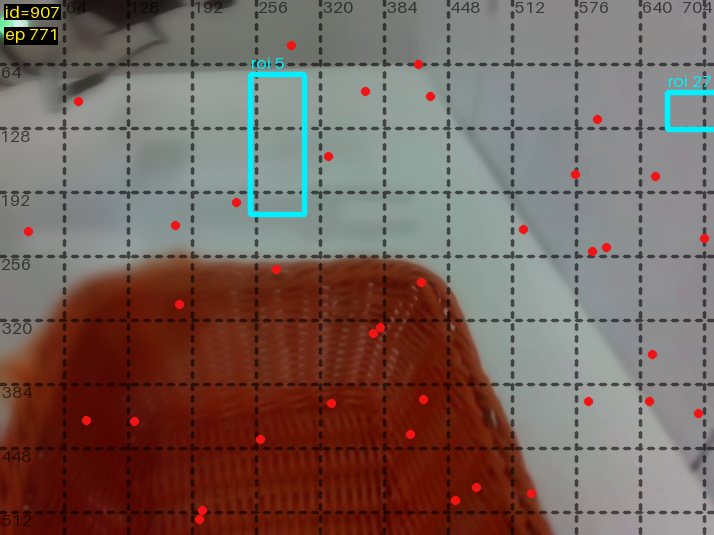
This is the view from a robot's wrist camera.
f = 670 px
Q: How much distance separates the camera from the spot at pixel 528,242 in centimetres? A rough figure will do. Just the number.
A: 60
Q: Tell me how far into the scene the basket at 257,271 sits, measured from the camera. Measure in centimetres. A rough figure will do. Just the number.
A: 41
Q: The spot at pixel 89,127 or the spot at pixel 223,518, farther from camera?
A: spot at pixel 89,127
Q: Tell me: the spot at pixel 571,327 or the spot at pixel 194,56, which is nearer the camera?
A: spot at pixel 571,327
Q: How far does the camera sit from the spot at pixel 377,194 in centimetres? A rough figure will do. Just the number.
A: 67
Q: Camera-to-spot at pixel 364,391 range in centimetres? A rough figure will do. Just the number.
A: 45
